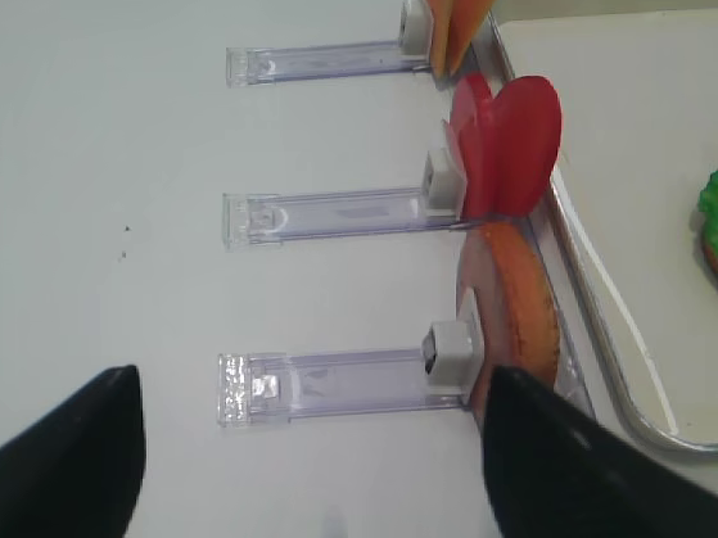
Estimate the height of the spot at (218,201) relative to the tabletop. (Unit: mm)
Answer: 0 mm.
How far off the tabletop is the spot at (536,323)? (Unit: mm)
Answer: 95 mm.
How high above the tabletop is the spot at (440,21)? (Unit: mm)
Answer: 48 mm.
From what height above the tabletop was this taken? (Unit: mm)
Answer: 312 mm.
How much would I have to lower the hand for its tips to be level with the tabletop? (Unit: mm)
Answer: 198 mm.
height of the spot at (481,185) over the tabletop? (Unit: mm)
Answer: 53 mm.
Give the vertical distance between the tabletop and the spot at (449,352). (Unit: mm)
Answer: 43 mm.
